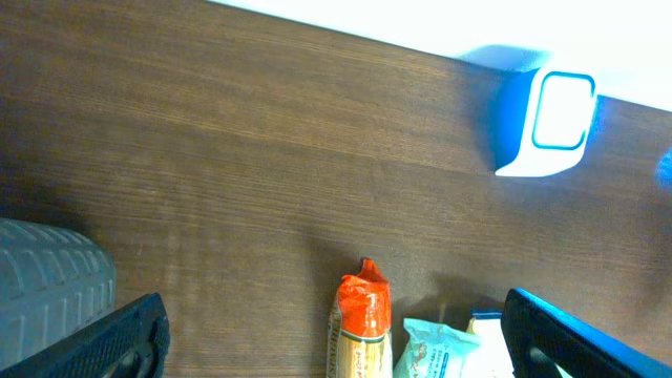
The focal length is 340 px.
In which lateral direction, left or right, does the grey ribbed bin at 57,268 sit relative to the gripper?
left
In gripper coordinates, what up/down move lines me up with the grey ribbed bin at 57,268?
Down 7.8cm.
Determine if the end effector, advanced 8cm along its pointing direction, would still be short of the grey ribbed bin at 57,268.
Yes.
